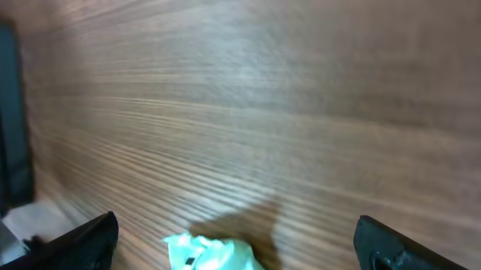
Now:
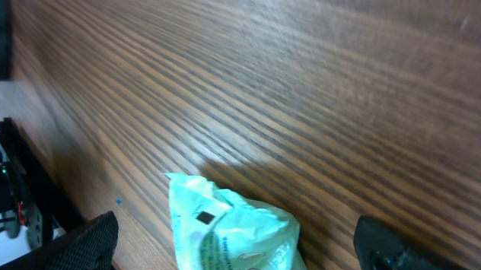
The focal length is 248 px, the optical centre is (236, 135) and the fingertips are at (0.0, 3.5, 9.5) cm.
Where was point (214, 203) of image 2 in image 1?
[196, 250]
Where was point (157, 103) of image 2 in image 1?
[148, 189]
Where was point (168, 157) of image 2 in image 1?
[164, 227]
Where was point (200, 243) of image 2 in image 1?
out of view
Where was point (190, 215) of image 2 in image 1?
[182, 263]
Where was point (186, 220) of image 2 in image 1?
[179, 267]
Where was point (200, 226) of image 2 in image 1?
[187, 267]
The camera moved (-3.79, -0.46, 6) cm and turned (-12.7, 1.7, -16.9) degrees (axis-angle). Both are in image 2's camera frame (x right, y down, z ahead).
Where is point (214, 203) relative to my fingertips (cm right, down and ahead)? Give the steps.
Match in image 1: (196, 250)
Lens distortion: small
Without the rotation = (196, 250) rotated by (12.7, -1.7, 16.9) degrees = (169, 174)
Parallax in x = 169 − 214 = -45 px
Pixels from centre = 169 − 236 = -67 px
Depth = (focal length × move right − pixels from centre × move ahead) / parallax = (248 × (-3.79) − (-67) × 6) / (-45) = (-939.92 − (-402)) / (-45) = -537.92 / (-45) = 12.0 cm
Right of the camera = (x − centre x) × depth / focal length = (214 − 236) × 12.0 / 248 = -1.1 cm
Down from the camera = (y − centre y) × depth / focal length = (203 − 135) × 12.0 / 248 = 3.3 cm
Offset = (right, down, depth) − fingertips = (-1.1, 3.3, 12.0) − (0.0, 3.5, 9.5) = (-1.1, -0.2, 2.5) cm
Is that point where the fingertips would close? no
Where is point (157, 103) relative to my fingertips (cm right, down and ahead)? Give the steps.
Match in image 1: (148, 189)
Lens distortion: small
Without the rotation = (148, 189) rotated by (12.7, -1.7, 16.9) degrees = (137, 105)
Parallax in x = 137 − 157 = -20 px
Pixels from centre = 137 − 236 = -99 px
Depth = (focal length × move right − pixels from centre × move ahead) / parallax = (248 × (-3.79) − (-99) × 6) / (-20) = (-939.92 − (-594)) / (-20) = -345.92 / (-20) = 17.3 cm
Right of the camera = (x − centre x) × depth / focal length = (157 − 236) × 17.3 / 248 = -5.5 cm
Down from the camera = (y − centre y) × depth / focal length = (103 − 135) × 17.3 / 248 = -2.2 cm
Offset = (right, down, depth) − fingertips = (-5.5, -2.2, 17.3) − (0.0, 3.5, 9.5) = (-5.5, -5.7, 7.8) cm
Is that point where the fingertips would close? no
